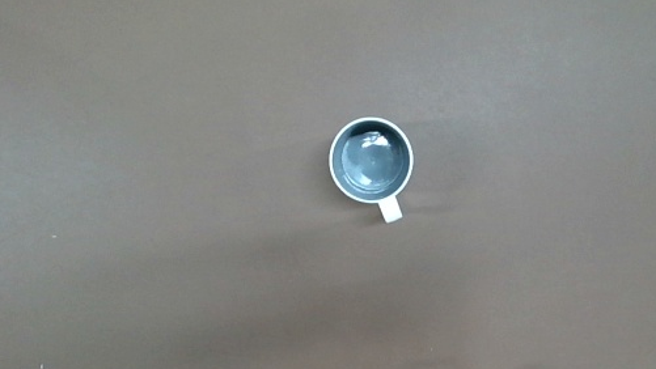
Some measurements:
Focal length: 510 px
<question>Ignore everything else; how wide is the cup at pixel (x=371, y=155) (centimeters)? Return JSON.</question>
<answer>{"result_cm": 8.7}</answer>
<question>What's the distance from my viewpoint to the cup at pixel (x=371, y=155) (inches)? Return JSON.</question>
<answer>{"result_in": 22.4}</answer>
